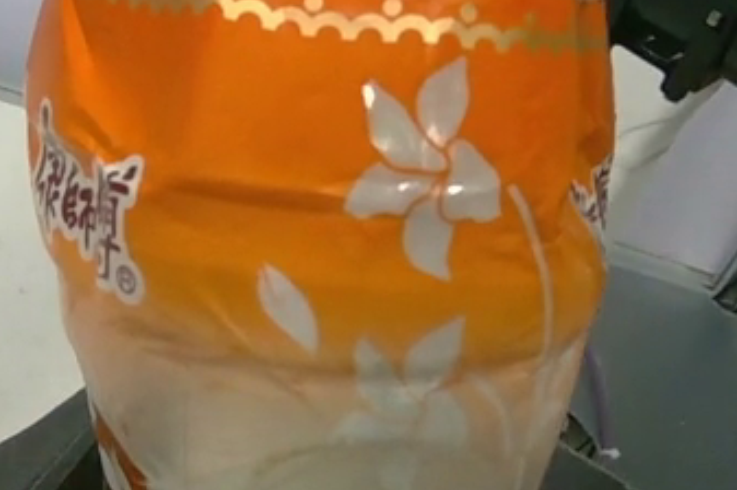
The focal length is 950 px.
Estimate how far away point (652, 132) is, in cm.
50.4
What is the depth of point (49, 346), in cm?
69.0
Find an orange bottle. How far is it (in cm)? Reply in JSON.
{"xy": [320, 88], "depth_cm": 6.7}
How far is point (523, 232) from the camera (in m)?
0.071
